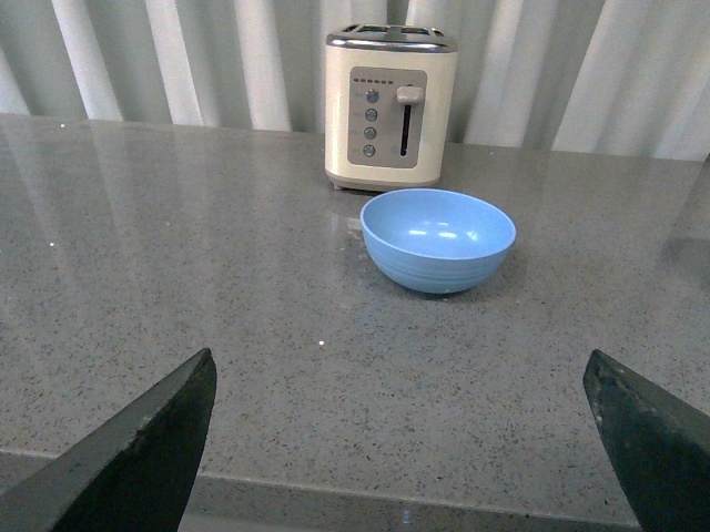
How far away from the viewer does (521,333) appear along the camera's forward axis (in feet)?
1.150

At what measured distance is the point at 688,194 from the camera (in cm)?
63.8

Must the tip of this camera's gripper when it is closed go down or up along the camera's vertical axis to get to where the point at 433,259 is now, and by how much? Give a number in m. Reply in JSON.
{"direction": "up", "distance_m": 0.031}

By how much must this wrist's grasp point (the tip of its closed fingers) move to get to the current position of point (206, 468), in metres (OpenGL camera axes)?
(-0.090, -0.086, -0.140)

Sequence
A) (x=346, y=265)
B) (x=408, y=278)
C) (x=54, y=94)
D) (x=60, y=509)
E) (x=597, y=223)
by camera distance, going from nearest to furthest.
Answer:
1. (x=60, y=509)
2. (x=408, y=278)
3. (x=346, y=265)
4. (x=597, y=223)
5. (x=54, y=94)

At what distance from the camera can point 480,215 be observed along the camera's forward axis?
16.83 inches

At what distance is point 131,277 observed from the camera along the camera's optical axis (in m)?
0.402

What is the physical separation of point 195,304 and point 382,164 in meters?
0.287

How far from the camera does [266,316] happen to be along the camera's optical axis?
14.10 inches

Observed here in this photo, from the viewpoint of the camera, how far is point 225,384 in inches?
11.59

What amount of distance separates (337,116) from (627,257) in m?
0.355

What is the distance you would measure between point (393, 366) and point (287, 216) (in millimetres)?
270

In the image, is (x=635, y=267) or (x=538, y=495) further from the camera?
(x=635, y=267)

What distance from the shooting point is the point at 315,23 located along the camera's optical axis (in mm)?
720

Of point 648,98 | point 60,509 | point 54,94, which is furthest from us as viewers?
point 54,94

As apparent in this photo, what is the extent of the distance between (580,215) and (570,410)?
13.75 inches

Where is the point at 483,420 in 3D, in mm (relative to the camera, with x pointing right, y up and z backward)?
(80, -92, -274)

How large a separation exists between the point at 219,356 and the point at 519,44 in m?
0.675

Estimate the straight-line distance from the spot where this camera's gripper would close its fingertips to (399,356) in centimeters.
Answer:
22.6

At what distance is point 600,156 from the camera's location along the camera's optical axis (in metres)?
0.788

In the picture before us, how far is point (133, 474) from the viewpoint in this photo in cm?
6.9

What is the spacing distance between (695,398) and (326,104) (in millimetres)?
454

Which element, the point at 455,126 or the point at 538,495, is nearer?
the point at 538,495

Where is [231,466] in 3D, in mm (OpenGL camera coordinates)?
(-68, -107, -243)

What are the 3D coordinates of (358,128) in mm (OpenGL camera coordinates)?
(5, 170, -521)

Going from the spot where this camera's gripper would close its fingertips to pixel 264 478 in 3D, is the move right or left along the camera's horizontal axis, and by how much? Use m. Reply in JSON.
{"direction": "left", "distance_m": 0.058}
